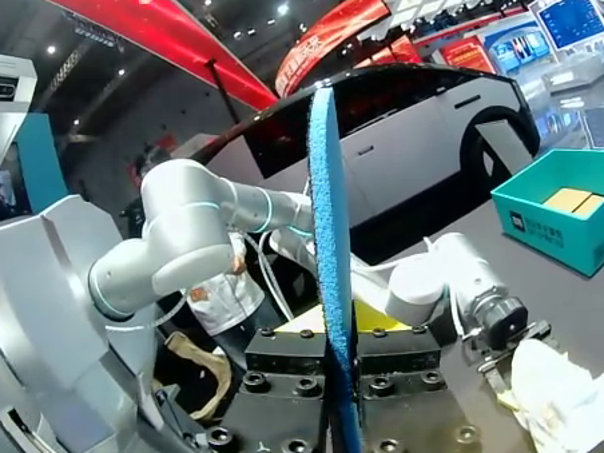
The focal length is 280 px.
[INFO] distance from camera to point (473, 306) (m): 0.39
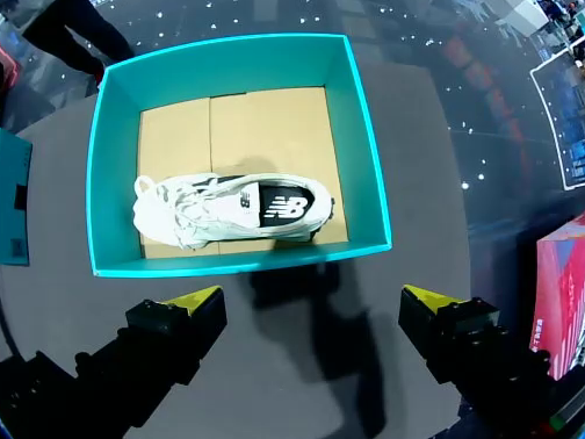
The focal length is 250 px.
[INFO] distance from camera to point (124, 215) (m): 0.32
